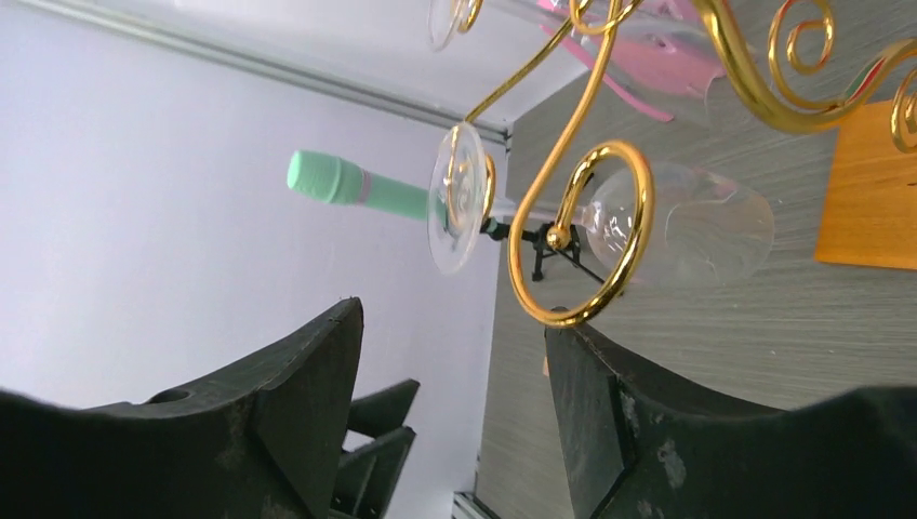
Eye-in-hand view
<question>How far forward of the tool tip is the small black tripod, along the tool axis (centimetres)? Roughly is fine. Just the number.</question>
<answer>31</answer>
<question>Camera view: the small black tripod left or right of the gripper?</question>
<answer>right</answer>
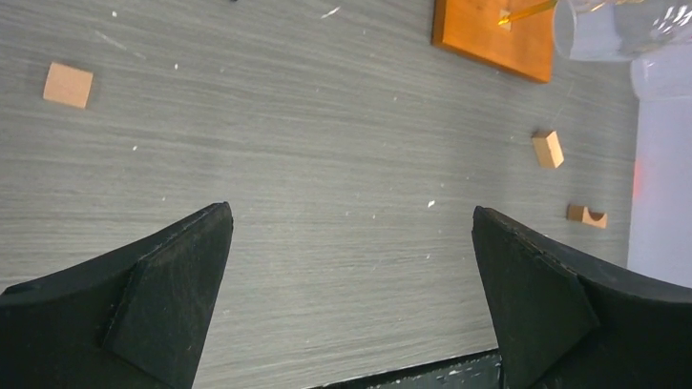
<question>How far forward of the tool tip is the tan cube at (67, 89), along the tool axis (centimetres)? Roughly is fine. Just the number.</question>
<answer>13</answer>
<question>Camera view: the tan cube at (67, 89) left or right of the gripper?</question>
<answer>left</answer>
